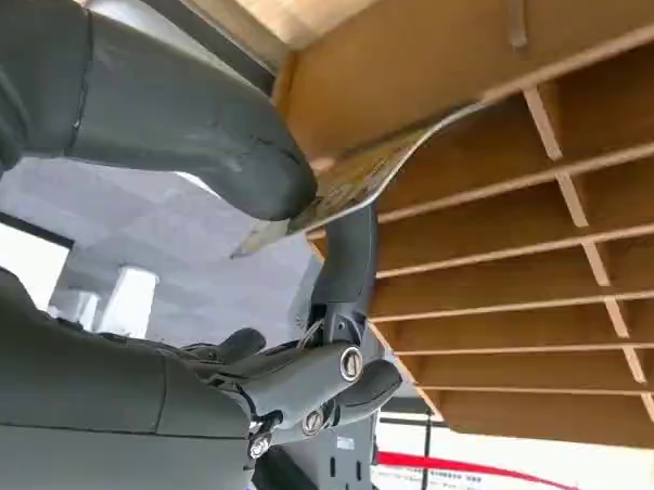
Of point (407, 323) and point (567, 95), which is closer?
point (567, 95)

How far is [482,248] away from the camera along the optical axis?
0.623ft

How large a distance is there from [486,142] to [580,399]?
14.5 cm

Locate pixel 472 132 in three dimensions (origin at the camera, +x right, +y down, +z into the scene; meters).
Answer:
(0.057, -0.044, 0.187)

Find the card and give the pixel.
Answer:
[363, 176]

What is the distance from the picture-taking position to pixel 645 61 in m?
0.156

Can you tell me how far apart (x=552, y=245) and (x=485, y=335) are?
6.9cm

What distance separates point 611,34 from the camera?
0.131 m

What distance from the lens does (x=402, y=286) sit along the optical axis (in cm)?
23.6

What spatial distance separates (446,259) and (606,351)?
0.296 feet

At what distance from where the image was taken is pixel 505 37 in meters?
0.153

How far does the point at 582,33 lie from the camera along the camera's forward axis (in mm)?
137

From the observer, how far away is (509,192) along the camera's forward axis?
194 mm

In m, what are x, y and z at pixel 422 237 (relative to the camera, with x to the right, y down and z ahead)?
(0.042, -0.003, 0.211)

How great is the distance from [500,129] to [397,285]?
9.2cm

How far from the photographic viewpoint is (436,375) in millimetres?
256

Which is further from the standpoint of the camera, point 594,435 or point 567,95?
point 594,435
